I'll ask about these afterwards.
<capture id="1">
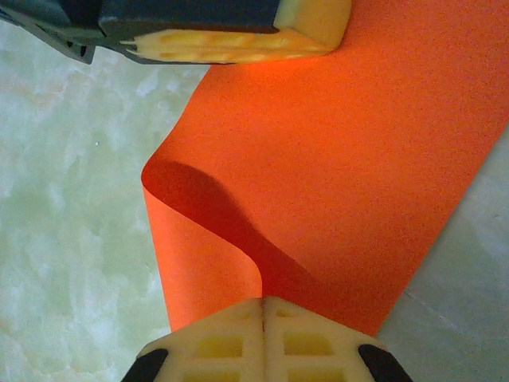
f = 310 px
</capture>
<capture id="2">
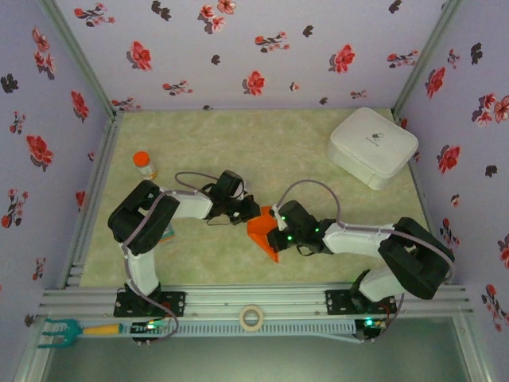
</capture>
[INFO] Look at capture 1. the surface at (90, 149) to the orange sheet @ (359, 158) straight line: 13 cm
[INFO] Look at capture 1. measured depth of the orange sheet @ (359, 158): 9 cm
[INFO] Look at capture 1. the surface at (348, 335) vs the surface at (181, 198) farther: the surface at (181, 198)
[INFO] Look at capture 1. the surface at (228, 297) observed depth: 10 cm
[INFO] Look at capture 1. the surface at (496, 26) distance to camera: 8 cm
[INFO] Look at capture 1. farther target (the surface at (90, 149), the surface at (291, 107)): the surface at (90, 149)
